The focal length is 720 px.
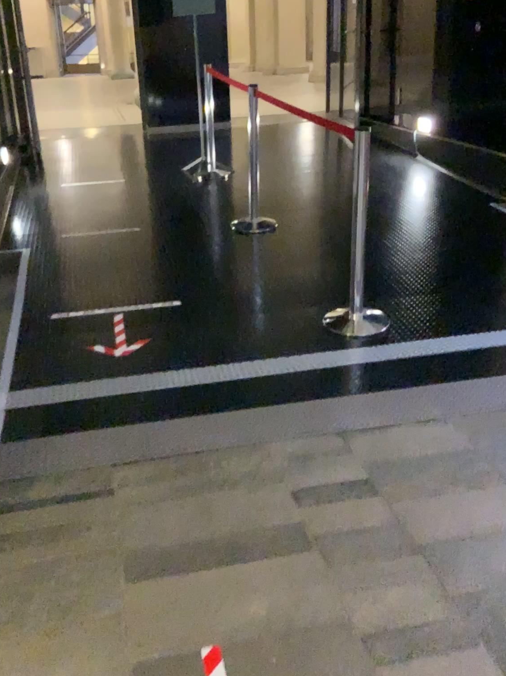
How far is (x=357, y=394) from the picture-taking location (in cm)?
322

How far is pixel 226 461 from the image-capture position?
2.75 m

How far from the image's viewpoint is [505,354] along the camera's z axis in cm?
353

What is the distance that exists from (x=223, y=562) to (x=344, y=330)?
1756 mm

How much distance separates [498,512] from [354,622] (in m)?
0.72

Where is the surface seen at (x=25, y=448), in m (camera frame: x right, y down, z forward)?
(-0.91, 0.44, 2.86)

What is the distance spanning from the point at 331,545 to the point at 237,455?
62 cm

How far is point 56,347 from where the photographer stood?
11.9ft

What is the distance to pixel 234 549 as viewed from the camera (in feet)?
7.51

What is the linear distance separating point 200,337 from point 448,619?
2037 millimetres

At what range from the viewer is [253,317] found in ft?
12.8

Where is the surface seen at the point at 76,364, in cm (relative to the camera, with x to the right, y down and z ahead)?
(-86, 13, 346)

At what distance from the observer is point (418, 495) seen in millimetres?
2521

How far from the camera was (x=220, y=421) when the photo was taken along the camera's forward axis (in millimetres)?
3024

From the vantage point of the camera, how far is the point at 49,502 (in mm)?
2528

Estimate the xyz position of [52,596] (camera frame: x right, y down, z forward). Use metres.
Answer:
(-0.59, 0.75, 2.11)
